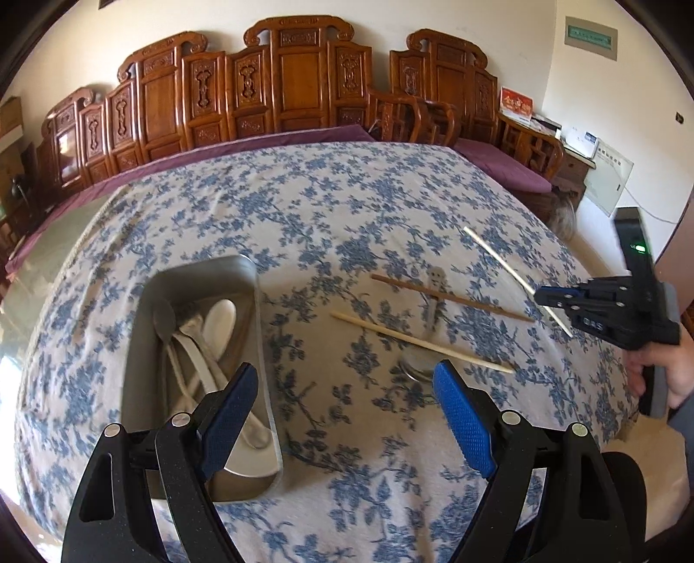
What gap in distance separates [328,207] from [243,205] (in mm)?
140

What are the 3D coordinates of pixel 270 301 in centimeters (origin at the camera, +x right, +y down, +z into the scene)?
(-7.9, 0.7, 26.8)

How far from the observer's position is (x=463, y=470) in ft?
0.536

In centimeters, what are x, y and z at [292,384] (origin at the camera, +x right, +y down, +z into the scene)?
(-4.5, 7.5, 21.1)

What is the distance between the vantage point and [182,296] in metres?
0.245

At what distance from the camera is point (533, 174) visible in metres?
0.922

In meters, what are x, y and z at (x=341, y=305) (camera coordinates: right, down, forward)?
(-0.005, 0.011, 0.269)

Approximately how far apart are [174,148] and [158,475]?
1361 mm

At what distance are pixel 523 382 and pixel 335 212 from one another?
0.328m

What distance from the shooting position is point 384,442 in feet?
0.597

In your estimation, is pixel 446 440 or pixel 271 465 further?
pixel 446 440

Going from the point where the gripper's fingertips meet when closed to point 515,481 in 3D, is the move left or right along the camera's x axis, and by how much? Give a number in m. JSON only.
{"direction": "right", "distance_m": 0.043}

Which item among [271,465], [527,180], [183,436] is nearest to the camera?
[183,436]

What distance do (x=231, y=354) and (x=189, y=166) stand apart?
22.40 inches

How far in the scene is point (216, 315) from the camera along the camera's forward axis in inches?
8.94

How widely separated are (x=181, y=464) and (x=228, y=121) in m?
1.342

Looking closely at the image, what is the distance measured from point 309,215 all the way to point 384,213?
11.3cm

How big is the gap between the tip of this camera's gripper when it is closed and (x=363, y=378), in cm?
9.6

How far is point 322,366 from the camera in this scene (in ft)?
0.737

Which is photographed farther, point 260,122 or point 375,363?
point 260,122

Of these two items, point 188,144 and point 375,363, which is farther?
point 188,144

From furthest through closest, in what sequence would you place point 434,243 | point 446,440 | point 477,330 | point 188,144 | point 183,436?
point 188,144
point 434,243
point 477,330
point 446,440
point 183,436

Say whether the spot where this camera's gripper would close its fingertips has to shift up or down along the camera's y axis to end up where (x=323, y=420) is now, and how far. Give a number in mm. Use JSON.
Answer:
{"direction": "down", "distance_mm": 64}

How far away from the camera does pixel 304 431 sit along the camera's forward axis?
0.186 meters

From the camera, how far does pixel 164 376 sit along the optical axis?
0.656 feet

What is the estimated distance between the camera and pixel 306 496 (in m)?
0.151

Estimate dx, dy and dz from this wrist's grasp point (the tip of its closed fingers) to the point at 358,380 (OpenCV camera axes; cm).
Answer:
(1.0, 3.8, 8.7)
